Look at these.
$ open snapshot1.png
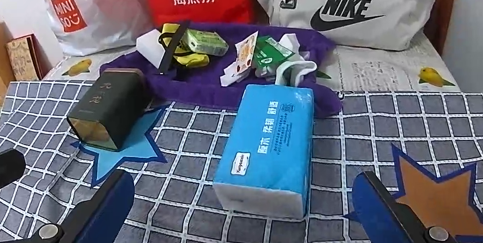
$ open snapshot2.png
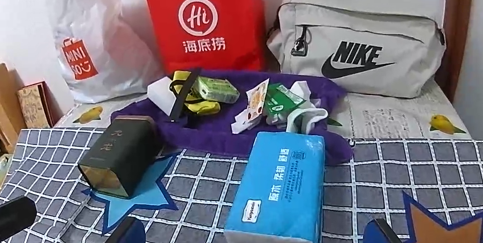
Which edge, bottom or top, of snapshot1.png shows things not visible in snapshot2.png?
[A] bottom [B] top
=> [A] bottom
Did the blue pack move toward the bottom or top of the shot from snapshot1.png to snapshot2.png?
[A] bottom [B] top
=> [A] bottom
